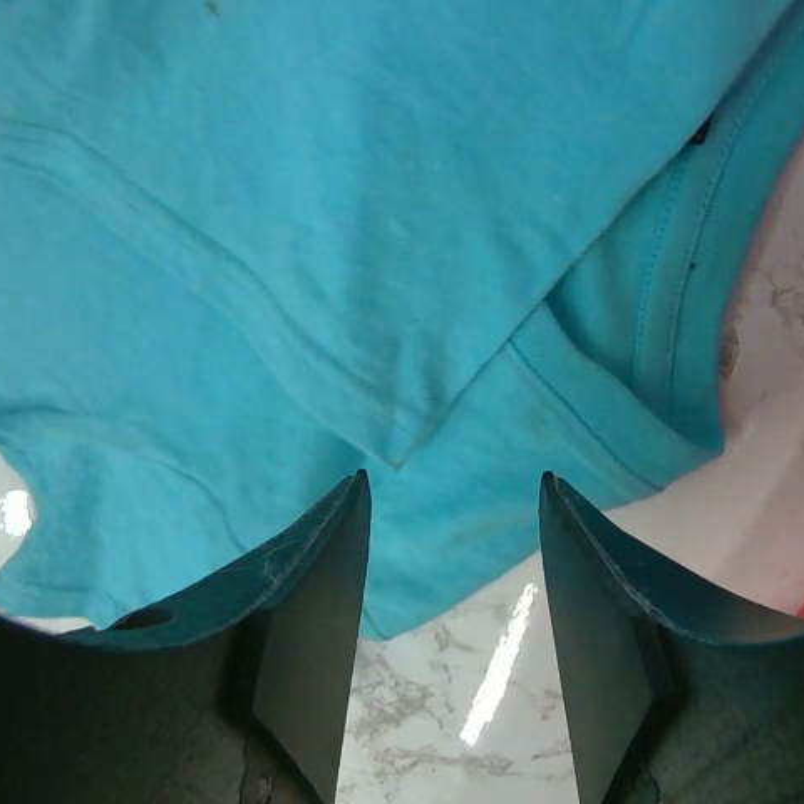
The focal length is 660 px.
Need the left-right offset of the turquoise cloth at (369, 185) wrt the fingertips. 0.022 m left.
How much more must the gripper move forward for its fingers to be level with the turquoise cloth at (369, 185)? 0.075 m.
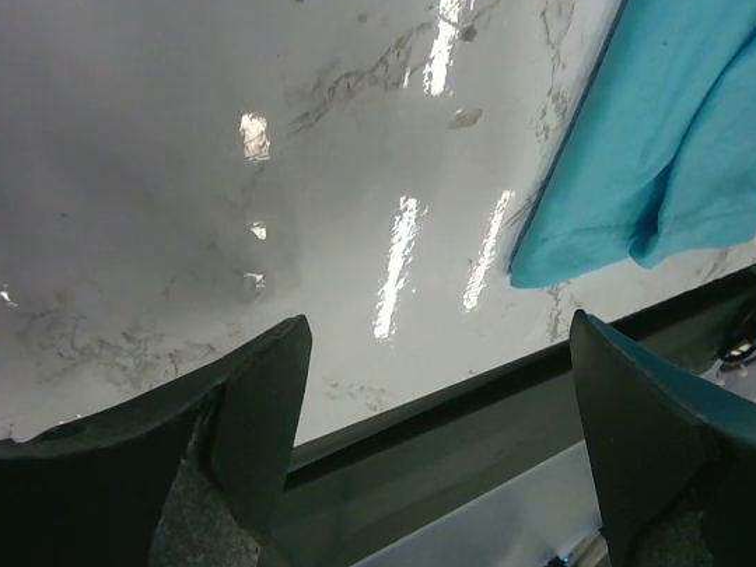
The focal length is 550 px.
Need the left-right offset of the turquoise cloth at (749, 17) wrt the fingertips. 0.109 m right.
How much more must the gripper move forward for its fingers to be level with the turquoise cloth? 0.103 m.
